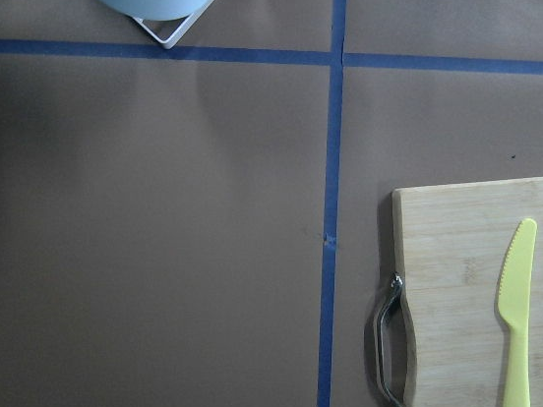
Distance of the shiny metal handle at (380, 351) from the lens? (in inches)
14 in

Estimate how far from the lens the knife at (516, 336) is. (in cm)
34 cm

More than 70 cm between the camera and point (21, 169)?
no

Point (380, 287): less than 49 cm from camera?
yes

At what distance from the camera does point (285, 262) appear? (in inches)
13 in

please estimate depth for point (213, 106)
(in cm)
33 cm

